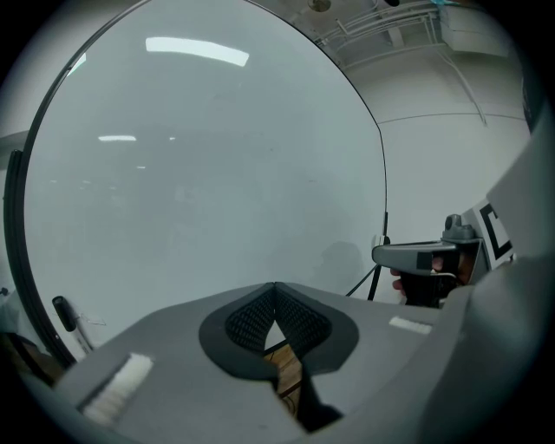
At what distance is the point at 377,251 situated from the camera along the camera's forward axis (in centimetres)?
15.1

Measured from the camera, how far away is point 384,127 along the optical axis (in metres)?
1.00

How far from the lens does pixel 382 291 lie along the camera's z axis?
98.8 cm

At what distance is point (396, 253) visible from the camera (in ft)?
0.41
